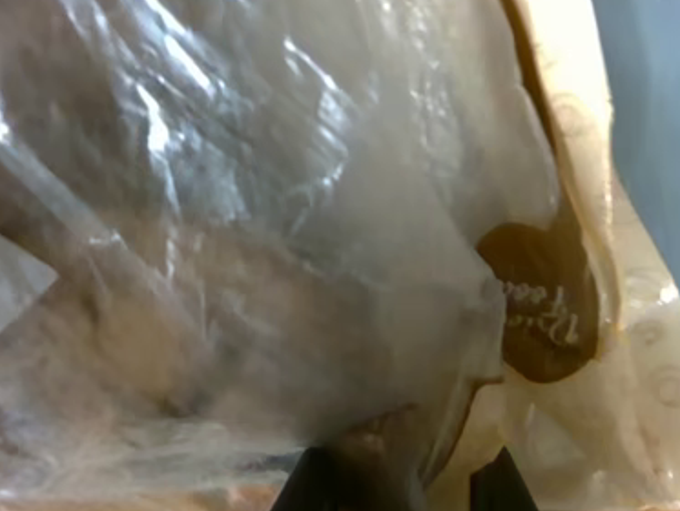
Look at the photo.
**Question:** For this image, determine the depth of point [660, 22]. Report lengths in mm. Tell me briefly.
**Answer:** Point [660, 22] appears at a camera distance of 76 millimetres.

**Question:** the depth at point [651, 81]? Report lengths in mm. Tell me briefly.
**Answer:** The depth of point [651, 81] is 77 millimetres.

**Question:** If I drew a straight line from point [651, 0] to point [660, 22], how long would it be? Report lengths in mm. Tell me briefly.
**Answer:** Straight-line distance, point [651, 0] to point [660, 22]: 3 millimetres.

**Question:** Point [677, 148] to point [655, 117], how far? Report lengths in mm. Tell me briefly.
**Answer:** distance from point [677, 148] to point [655, 117] is roughly 5 millimetres

